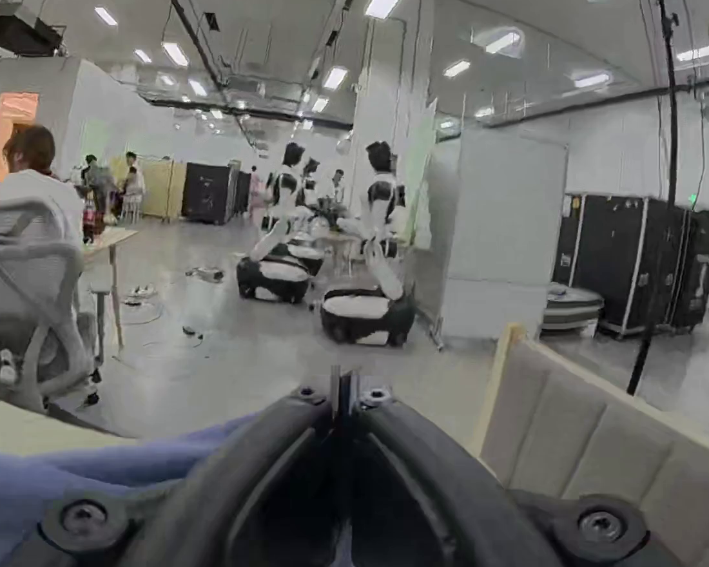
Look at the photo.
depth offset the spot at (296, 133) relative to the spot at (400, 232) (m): 3.56
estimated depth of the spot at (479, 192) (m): 2.64
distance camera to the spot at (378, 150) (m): 2.57
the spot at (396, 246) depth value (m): 2.82
